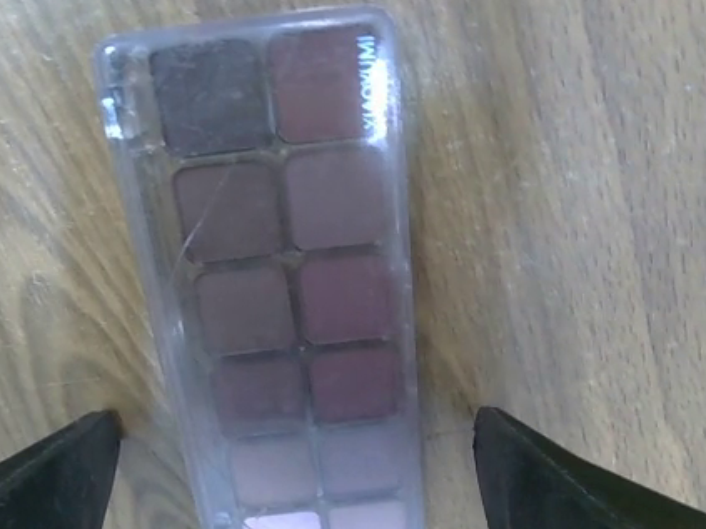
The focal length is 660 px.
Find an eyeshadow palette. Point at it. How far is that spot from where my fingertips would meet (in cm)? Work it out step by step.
Where the fingertips would meet: at (291, 424), depth: about 14.9 cm
Eyeshadow palette: at (256, 132), depth: about 12.3 cm
Ahead = object depth - fingertip depth = 12.3 - 14.9 = -2.6 cm
Right of the fingertips: about -0.6 cm
Down from the fingertips: about -5.8 cm
Distance = sqrt(ahead^2 + right^2 + down^2) = sqrt((-2.6)^2 + (-0.6)^2 + (-5.8)^2) = 6.4 cm
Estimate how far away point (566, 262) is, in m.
0.14
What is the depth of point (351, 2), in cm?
11.7
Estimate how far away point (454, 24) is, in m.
0.12
